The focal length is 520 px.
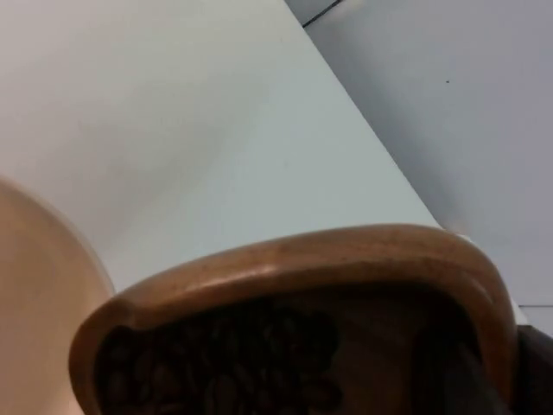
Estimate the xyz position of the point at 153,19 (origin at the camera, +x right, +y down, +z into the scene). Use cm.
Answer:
(-9.5, -15.9, 41.5)

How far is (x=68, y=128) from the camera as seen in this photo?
36.7 centimetres

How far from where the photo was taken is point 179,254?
0.40 metres

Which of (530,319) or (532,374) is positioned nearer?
(532,374)

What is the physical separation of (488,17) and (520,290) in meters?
0.33

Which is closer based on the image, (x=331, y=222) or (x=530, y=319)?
(x=331, y=222)

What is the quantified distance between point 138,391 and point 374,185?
0.43 meters

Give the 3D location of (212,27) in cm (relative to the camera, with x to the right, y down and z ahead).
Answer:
(-5.3, -16.4, 44.4)

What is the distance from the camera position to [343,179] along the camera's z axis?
50.4 cm

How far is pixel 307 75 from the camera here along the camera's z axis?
1.628ft

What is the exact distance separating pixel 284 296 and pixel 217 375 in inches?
1.02

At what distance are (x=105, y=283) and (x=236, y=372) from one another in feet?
0.87

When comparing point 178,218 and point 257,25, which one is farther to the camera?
point 257,25

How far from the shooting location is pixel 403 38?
0.47m

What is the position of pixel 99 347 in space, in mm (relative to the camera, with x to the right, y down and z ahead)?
(-41, 29, 123)

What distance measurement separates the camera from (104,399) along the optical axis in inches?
4.94

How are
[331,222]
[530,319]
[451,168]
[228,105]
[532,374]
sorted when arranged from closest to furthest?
[532,374], [228,105], [331,222], [451,168], [530,319]

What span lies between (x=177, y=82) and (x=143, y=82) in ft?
0.09

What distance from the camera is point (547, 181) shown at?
1.592ft

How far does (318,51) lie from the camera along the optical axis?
0.51m

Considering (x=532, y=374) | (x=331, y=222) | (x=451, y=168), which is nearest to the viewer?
(x=532, y=374)

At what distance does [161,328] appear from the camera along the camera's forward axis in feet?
0.40

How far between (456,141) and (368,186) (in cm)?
9.5
